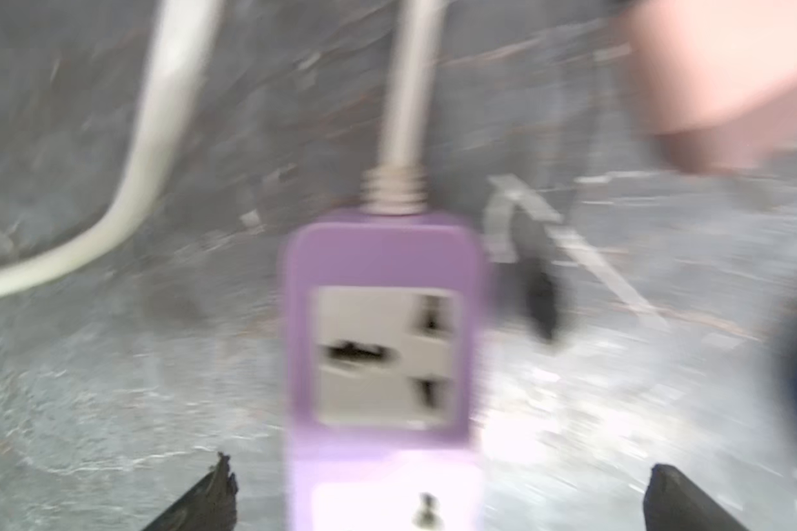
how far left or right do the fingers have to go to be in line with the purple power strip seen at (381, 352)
1.5 cm left.
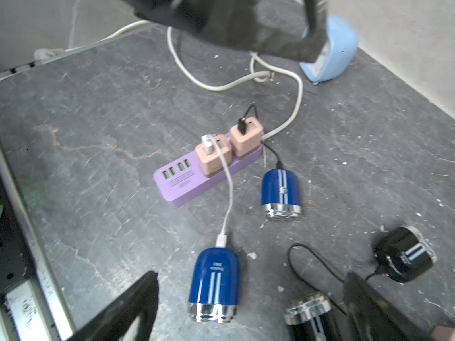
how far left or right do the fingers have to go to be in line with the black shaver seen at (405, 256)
19.7 cm right.
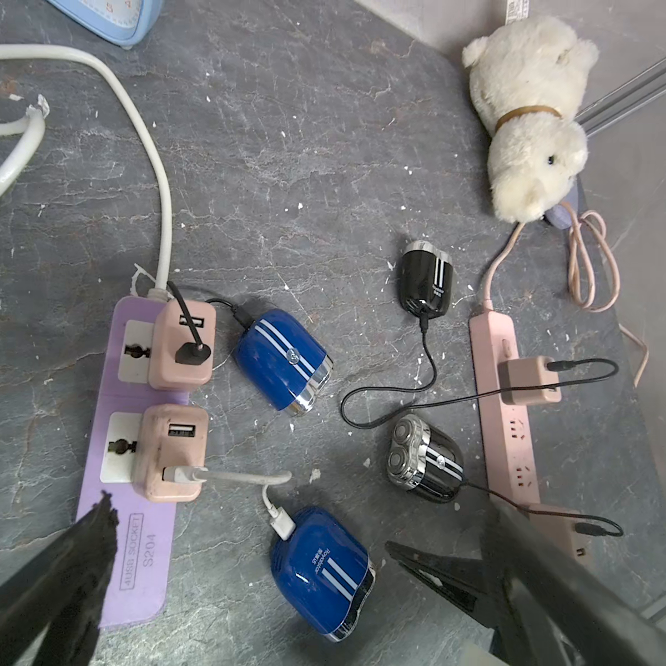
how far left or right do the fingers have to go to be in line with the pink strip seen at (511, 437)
21.4 cm right.
